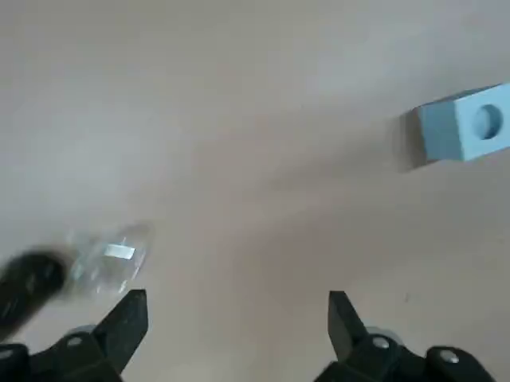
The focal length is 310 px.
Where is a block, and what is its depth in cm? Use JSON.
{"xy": [464, 125], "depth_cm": 43.4}
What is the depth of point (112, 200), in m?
0.474
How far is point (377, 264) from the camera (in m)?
0.546
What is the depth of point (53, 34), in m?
0.423
